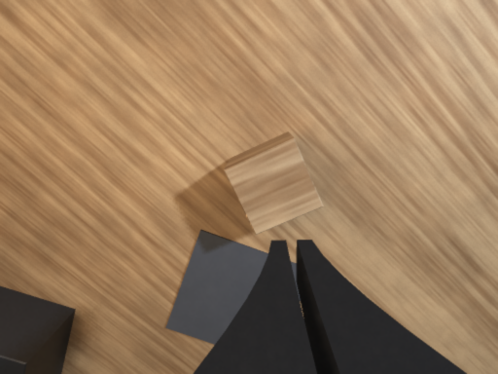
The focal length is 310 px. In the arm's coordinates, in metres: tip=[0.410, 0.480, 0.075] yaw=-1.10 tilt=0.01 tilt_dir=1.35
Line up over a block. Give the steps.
Block: at (272, 183)
Where the gripper would land: (277, 191)
Offset right in the picture ≈ -0.003 m
Offset up in the picture ≈ 0.005 m
Picture right, in the arm's axes = (cos(yaw), sin(yaw)) = (cos(-1.10), sin(-1.10)) = (0.454, -0.891)
Picture up, in the arm's axes = (-sin(yaw), cos(yaw)) = (0.891, 0.454)
Move = offset right * picture right + offset up * picture up = -0.003 * (0.454, -0.891) + 0.005 * (0.891, 0.454) = (0.003, 0.005) m
Target = tip + move = (0.410, 0.480) + (0.003, 0.005) = (0.413, 0.485) m
Length of the move = sqrt(0.003^2 + 0.005^2) = 0.006 m
Lined up already (within 0.02 m)? 0.006 < 0.02, so yes
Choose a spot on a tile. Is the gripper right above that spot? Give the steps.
Tile: at (215, 286)
Where the gripper would land: (277, 191)
Offset right in the picture ≈ -0.051 m
Offset up in the picture ≈ -0.098 m
Picture right, in the arm's axes = (cos(yaw), sin(yaw)) = (cos(-1.10), sin(-1.10)) = (0.454, -0.891)
Picture up, in the arm's axes = (-sin(yaw), cos(yaw)) = (0.891, 0.454)
Move = offset right * picture right + offset up * picture up = -0.051 * (0.454, -0.891) + (-0.098) * (0.891, 0.454) = (-0.110, 0.001) m
Target = tip + move = (0.410, 0.480) + (-0.110, 0.001) = (0.300, 0.481) m
Length of the move = sqrt((-0.110)^2 + 0.001^2) = 0.110 m
Lined up (within 0.02 m)? 0.110 >= 0.02, so no
